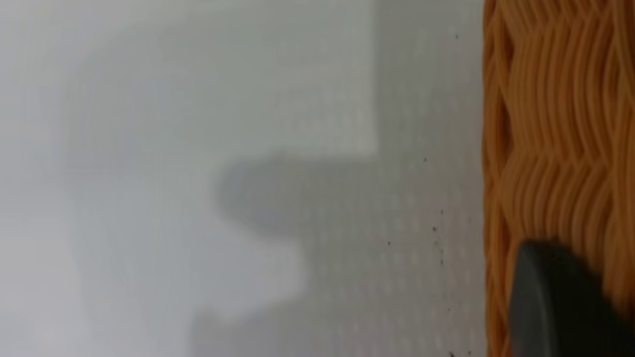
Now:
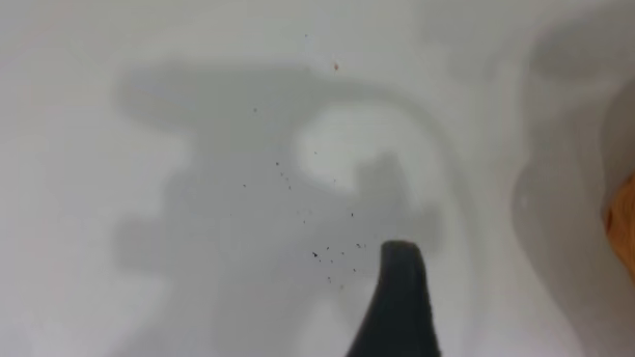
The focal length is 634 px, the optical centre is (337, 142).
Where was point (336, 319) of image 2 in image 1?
out of view
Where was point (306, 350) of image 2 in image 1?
out of view
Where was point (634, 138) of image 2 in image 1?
out of view
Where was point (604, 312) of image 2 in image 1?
out of view
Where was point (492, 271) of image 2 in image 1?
out of view
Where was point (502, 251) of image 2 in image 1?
out of view
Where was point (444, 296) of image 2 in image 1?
out of view
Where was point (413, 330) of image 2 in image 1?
on the gripper
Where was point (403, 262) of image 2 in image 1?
on the gripper
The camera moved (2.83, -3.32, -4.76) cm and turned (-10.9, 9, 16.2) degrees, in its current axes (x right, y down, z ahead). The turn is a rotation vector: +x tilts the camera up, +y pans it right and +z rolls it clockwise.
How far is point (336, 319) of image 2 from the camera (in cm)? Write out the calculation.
In image 1: out of view, so can't triangulate
Depth by eye ~ 32.2 cm
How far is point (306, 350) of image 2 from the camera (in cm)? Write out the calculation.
In image 1: out of view, so can't triangulate
Depth by eye ~ 32.0 cm
